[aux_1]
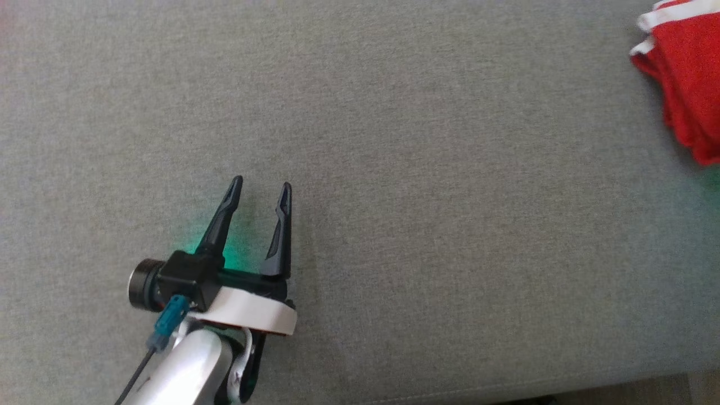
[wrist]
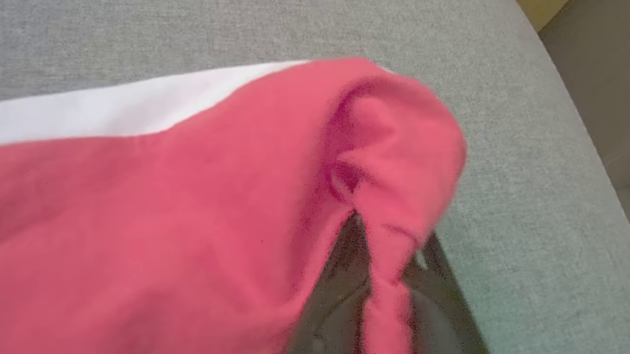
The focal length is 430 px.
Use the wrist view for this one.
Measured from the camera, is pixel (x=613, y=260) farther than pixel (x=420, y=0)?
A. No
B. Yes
A. No

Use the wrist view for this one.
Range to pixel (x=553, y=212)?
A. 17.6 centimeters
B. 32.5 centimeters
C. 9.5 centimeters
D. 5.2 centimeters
A. 17.6 centimeters

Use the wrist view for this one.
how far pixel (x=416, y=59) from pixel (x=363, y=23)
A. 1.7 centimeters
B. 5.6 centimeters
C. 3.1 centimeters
C. 3.1 centimeters

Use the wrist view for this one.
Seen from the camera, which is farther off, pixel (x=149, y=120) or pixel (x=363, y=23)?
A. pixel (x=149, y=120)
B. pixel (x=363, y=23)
B. pixel (x=363, y=23)

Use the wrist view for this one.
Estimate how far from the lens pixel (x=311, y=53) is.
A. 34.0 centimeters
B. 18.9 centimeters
B. 18.9 centimeters

